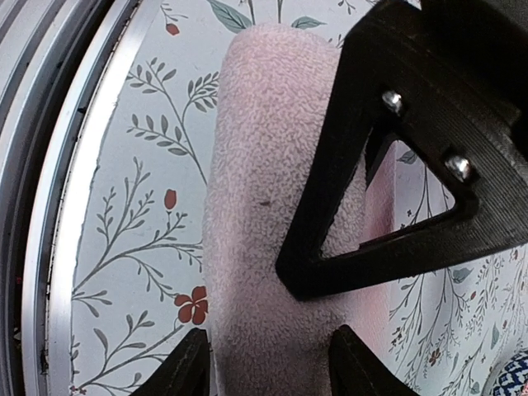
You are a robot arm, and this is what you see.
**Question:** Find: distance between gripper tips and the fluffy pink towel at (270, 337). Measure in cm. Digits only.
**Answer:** 1.5

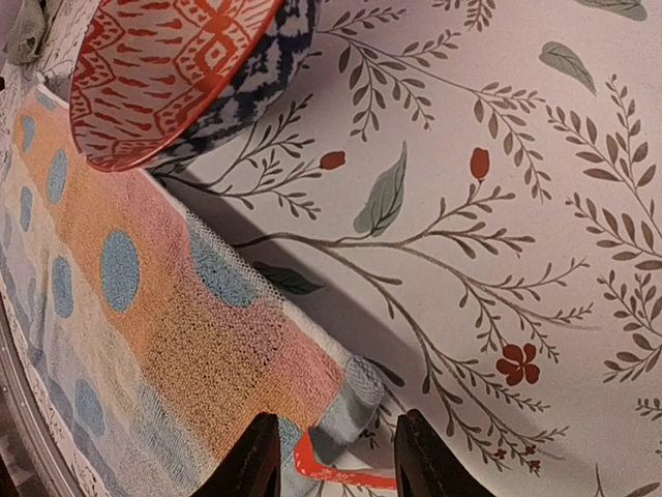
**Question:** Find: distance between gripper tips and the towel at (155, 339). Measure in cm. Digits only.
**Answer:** 11.5

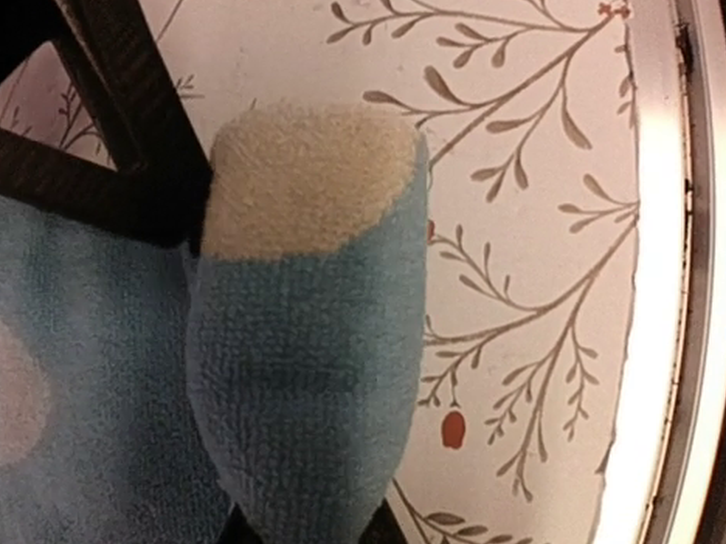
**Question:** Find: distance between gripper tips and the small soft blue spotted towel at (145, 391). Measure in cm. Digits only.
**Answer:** 4.8

